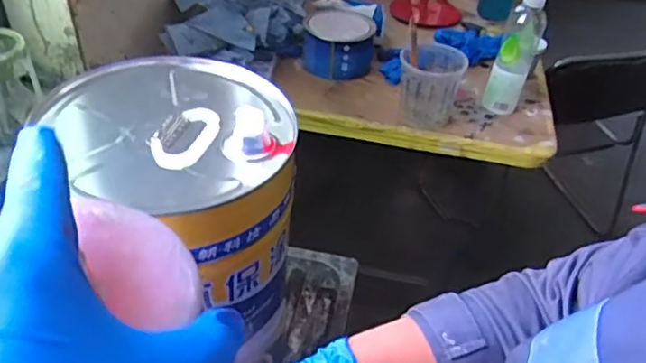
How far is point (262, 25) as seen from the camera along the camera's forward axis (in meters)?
1.080

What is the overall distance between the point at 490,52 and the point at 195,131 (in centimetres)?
77.0

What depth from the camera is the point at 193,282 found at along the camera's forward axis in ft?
0.791

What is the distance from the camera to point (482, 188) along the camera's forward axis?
6.786 ft

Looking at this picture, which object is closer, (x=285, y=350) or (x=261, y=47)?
(x=285, y=350)

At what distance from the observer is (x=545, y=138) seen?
957mm

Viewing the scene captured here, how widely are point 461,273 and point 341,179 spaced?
537mm

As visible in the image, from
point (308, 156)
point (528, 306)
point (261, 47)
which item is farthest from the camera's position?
point (308, 156)

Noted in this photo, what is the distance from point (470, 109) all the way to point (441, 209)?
1115 mm

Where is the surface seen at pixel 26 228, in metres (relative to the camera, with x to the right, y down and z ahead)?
(-0.094, 0.015, 0.189)

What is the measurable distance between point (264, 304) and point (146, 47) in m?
0.569

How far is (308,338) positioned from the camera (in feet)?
2.614

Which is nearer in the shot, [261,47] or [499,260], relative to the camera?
[261,47]

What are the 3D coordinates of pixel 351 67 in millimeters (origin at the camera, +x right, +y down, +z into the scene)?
(51, -204, 1062)

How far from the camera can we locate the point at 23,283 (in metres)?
0.172

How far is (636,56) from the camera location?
4.476ft

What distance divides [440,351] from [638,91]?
1.323 m

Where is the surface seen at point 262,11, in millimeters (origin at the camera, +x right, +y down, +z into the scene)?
(-113, -316, 1102)

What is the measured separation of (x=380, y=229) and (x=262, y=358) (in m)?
1.418

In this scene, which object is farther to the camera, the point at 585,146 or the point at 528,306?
the point at 585,146

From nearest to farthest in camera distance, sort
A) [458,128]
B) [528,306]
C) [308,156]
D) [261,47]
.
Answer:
[528,306] < [458,128] < [261,47] < [308,156]

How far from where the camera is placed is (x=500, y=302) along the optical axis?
44.2 cm

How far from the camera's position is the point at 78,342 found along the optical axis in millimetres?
173
